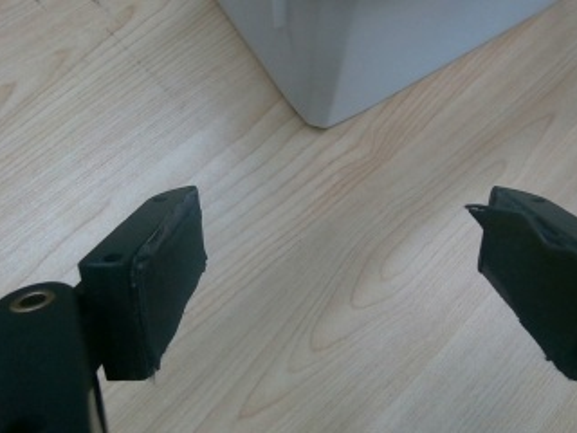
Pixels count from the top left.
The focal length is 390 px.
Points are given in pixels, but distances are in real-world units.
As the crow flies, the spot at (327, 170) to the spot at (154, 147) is 10 centimetres.
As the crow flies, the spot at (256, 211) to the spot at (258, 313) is 5 centimetres.
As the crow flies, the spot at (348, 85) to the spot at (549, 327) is 14 centimetres.
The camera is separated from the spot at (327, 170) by 22 centimetres.
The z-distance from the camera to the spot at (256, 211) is 22 centimetres.
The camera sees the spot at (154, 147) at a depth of 23 centimetres.
